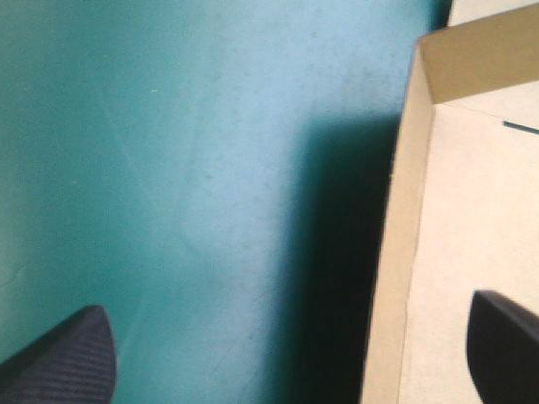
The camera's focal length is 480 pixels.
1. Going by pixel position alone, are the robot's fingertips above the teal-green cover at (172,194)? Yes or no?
No.
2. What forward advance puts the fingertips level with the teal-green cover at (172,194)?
Approximately 15.4 centimeters.
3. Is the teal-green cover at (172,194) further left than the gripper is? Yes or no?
Yes.
